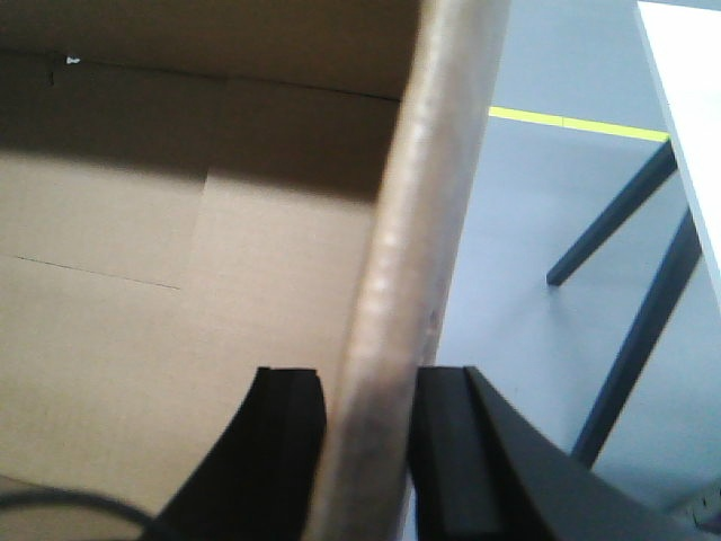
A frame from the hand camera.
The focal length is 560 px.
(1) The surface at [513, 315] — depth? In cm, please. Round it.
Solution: 120 centimetres
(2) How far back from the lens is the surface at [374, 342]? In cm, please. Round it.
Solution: 9 centimetres
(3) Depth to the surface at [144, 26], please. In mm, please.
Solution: 288 millimetres
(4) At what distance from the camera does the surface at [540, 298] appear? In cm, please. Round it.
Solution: 122 centimetres
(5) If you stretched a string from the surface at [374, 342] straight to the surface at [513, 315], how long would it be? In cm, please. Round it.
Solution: 116 centimetres
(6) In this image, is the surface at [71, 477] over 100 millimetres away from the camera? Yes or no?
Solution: Yes
